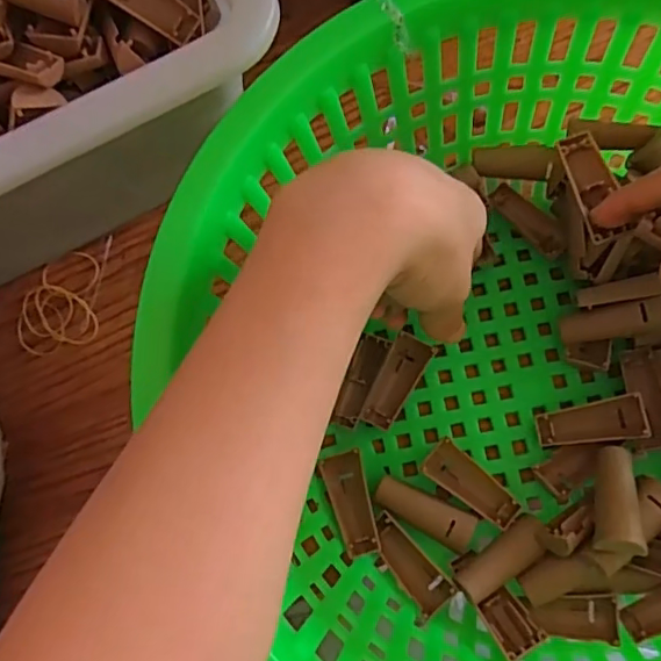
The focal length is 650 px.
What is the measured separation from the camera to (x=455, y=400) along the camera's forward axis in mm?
339

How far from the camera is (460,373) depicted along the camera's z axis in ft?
1.121

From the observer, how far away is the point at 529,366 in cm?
34.0

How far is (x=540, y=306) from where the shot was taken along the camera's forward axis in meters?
0.347

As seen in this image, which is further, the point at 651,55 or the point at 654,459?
the point at 654,459

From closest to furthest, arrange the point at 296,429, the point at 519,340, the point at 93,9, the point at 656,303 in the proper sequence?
1. the point at 296,429
2. the point at 93,9
3. the point at 656,303
4. the point at 519,340

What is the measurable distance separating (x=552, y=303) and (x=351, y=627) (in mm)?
192

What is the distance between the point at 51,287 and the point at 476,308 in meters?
0.243

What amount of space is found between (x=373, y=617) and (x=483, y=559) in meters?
0.059

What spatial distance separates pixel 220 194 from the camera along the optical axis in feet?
0.851

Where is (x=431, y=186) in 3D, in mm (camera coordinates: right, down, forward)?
(33, -47, 213)

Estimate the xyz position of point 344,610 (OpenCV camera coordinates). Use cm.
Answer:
(0.6, 11.7, 27.2)

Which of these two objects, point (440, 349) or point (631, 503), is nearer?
point (631, 503)

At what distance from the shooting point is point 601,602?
301 millimetres

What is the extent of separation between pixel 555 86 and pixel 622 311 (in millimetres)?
114

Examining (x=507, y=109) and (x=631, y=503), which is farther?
(x=507, y=109)

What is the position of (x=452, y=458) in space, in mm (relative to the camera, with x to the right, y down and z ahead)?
(61, 63, 323)

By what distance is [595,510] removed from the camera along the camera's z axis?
29.4 cm

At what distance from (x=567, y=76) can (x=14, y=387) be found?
1.086 ft

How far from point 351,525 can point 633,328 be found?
0.550 feet

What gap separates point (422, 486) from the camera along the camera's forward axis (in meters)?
0.330

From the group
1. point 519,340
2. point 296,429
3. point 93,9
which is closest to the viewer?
point 296,429

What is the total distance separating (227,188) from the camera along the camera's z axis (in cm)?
26.1
